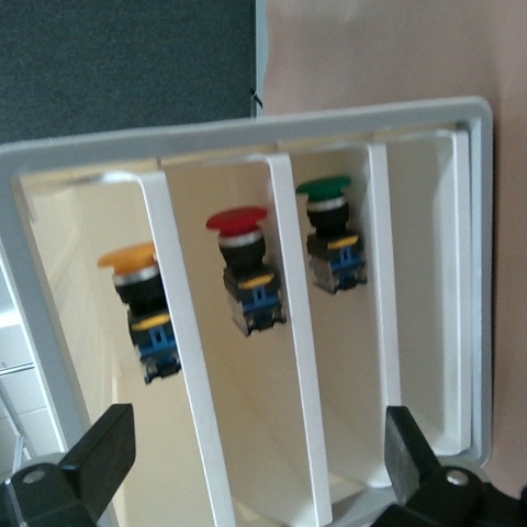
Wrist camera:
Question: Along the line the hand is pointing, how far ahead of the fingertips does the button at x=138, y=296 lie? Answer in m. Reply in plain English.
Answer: I'd say 0.080m.

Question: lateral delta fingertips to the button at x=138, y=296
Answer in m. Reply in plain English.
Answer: Just about 0.074m to the left.

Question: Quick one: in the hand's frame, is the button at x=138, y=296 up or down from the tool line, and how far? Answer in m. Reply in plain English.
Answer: I'd say 0.039m up.

